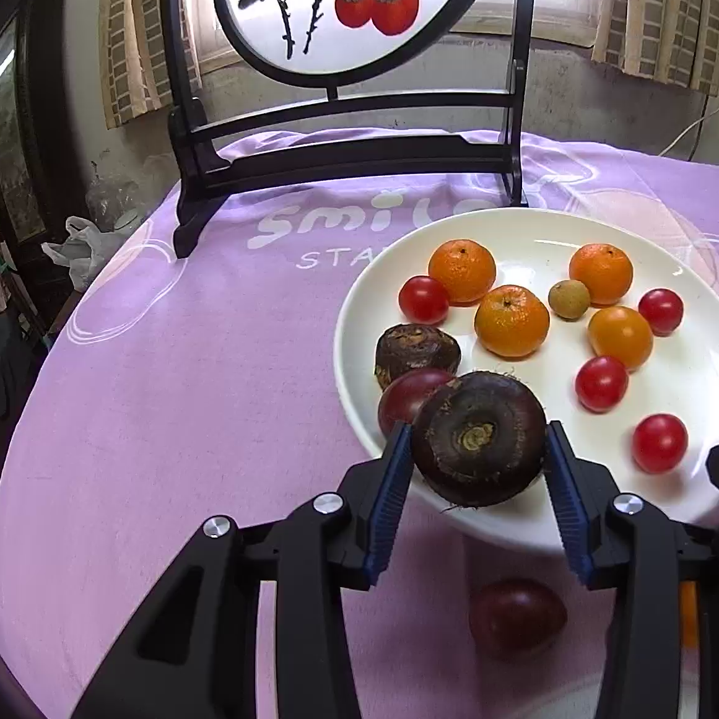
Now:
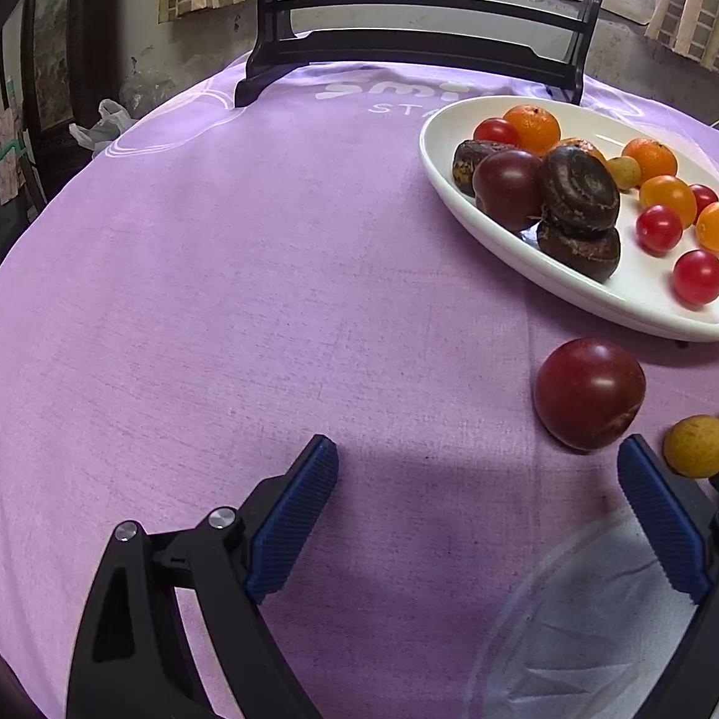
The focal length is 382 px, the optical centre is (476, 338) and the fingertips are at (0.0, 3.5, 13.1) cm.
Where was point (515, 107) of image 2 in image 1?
[441, 247]
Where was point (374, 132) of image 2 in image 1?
[304, 299]
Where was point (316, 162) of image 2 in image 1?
[253, 353]
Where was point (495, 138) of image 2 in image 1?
[420, 306]
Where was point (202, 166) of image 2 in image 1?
[153, 364]
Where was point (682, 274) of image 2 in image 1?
[640, 446]
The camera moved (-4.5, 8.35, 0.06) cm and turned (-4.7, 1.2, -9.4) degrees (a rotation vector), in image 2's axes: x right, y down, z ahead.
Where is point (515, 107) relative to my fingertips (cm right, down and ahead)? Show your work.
In image 1: (441, 247)
Lens distortion: too large to triangulate
Depth ≈ 23.8 cm
Right of the camera ≈ 2.8 cm
Down from the camera ≈ -16.6 cm
Offset = (right, down, depth) - fingertips = (2.8, -16.6, 23.8) - (0.0, 3.5, 13.1) = (2.8, -20.1, 10.7) cm
Between the fingers? no
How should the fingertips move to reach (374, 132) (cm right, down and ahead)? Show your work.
In image 1: (304, 299)
Lens distortion: too large to triangulate
Depth ≈ 24.6 cm
Right of the camera ≈ -7.5 cm
Down from the camera ≈ -15.3 cm
Offset = (right, down, depth) - fingertips = (-7.5, -15.3, 24.6) - (0.0, 3.5, 13.1) = (-7.5, -18.8, 11.5) cm
Between the fingers? no
